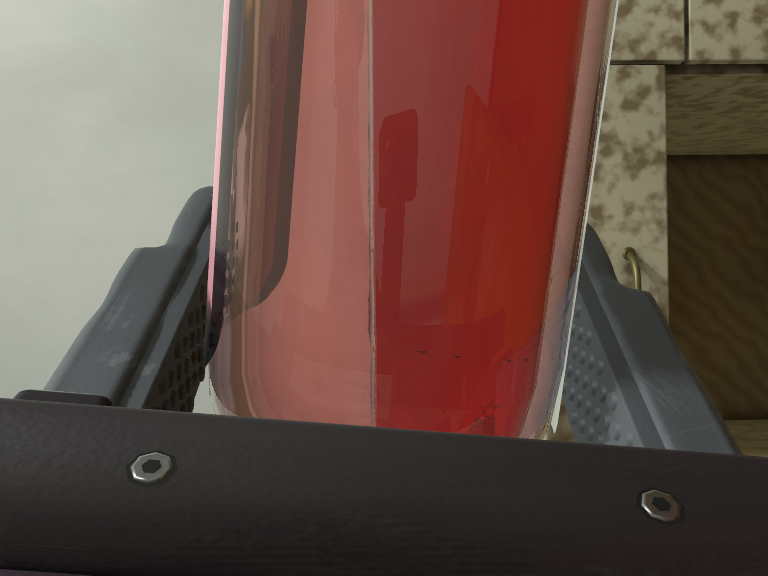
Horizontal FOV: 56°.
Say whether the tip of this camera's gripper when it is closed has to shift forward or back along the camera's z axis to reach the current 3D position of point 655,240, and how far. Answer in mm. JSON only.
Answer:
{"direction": "forward", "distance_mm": 659}

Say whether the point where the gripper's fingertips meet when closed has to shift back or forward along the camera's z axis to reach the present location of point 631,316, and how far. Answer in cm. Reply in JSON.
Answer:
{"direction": "back", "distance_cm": 3.8}

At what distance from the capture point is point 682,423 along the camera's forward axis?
0.102m

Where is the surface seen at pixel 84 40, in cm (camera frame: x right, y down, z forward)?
(-56.4, -46.6, 135.7)

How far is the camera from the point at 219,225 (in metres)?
0.115

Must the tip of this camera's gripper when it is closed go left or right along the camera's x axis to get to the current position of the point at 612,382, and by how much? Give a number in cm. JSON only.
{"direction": "right", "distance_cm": 3.4}

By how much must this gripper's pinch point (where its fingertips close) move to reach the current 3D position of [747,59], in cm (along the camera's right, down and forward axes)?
(41.5, -25.2, 66.3)

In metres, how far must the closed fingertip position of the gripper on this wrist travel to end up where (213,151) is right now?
1.270

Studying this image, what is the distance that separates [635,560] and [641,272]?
80.4cm

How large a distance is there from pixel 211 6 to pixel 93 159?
0.365m

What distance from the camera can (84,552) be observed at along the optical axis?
62 mm

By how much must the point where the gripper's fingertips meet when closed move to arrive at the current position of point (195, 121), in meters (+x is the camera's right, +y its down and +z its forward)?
(-0.358, -0.305, 1.201)

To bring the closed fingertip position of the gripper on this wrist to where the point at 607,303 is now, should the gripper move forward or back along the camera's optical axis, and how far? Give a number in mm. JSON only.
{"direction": "back", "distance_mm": 35}

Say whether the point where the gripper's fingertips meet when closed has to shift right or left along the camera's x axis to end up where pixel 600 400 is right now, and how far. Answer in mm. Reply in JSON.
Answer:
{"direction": "right", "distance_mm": 33}

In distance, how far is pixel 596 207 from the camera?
2.691ft

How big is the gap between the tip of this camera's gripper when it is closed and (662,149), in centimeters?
74.6

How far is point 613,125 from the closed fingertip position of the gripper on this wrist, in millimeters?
728

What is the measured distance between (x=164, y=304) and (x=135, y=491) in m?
0.053

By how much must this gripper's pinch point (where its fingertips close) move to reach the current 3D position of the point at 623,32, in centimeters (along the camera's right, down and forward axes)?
(27.1, -28.1, 65.8)

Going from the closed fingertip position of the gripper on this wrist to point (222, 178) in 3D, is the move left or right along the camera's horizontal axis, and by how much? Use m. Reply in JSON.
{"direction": "left", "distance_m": 0.027}
